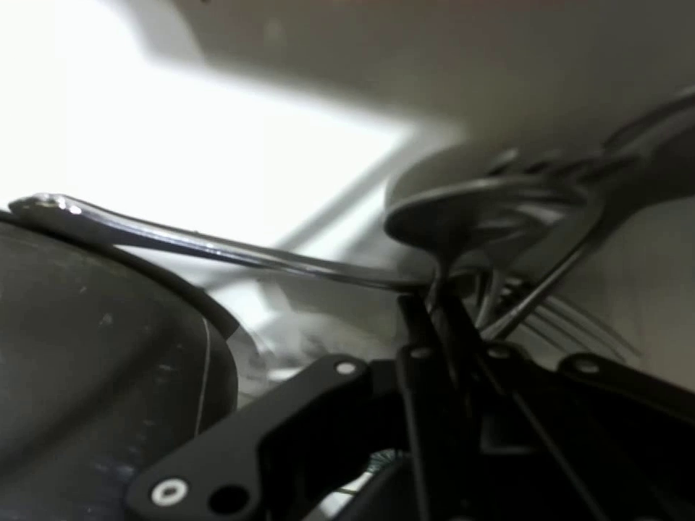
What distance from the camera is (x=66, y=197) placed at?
0.133 m

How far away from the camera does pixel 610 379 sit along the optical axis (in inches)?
4.56

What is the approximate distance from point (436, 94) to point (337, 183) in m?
0.033

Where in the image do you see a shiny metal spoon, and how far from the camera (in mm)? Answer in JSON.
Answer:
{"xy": [478, 213], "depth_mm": 129}

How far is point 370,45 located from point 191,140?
0.147ft

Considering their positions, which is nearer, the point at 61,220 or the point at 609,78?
the point at 609,78

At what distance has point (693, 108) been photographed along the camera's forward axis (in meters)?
0.098

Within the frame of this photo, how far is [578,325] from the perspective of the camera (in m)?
0.185

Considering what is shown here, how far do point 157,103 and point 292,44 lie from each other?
3.1 centimetres

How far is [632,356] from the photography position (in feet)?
0.684

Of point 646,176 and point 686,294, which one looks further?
point 686,294

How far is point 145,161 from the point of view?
120 mm

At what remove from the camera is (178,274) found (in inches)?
6.57

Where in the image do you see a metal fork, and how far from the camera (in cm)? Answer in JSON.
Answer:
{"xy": [582, 326], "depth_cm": 18.7}

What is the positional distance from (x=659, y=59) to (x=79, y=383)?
140 mm

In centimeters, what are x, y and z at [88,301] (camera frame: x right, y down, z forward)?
(-6.8, 1.1, 13.9)

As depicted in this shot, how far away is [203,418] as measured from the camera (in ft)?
0.537

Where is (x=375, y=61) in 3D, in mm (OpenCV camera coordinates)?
(5, -35, 95)

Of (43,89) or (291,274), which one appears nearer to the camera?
(43,89)
